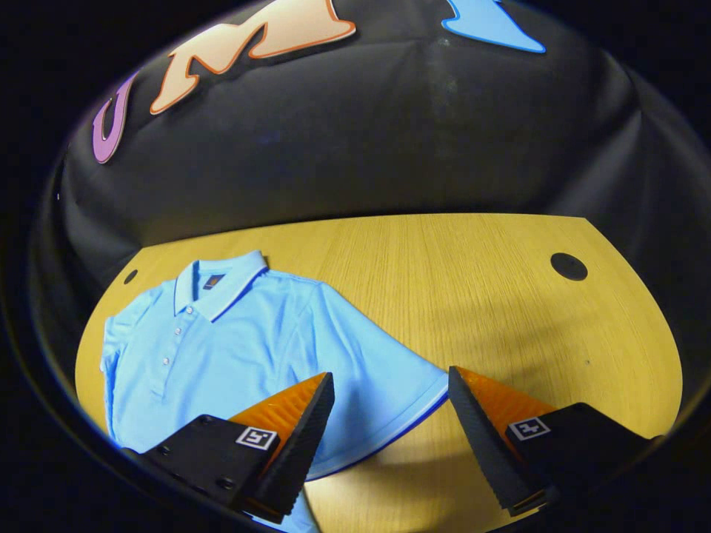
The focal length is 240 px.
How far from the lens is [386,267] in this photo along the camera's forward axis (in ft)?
0.832

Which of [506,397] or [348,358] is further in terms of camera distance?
[348,358]

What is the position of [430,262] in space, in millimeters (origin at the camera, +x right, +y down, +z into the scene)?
(81, -5, 248)

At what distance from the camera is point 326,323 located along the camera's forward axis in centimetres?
20.6

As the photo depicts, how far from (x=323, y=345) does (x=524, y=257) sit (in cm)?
24.5

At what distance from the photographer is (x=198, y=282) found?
1.006 ft

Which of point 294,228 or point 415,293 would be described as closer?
point 415,293

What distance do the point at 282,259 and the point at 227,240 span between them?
0.542 ft

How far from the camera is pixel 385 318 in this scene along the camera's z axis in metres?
0.201

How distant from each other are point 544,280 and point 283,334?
0.891 ft

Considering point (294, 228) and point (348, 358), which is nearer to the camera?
point (348, 358)

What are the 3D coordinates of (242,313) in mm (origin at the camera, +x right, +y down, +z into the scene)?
(-120, 54, 225)

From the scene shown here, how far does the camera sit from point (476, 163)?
286mm

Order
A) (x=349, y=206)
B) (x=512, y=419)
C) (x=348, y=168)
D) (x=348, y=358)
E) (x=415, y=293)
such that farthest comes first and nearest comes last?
(x=349, y=206), (x=348, y=168), (x=415, y=293), (x=348, y=358), (x=512, y=419)

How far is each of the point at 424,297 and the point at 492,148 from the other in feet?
0.904

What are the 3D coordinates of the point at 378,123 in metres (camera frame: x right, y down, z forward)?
(0.023, -0.216, 0.263)

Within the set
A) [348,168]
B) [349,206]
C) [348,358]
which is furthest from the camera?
[349,206]

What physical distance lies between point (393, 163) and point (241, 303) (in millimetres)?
282

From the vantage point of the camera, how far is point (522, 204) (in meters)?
0.325

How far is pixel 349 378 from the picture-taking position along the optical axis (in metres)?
0.161

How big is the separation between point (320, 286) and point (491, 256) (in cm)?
19.5

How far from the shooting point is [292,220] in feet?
1.250

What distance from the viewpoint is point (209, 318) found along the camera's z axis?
9.09 inches
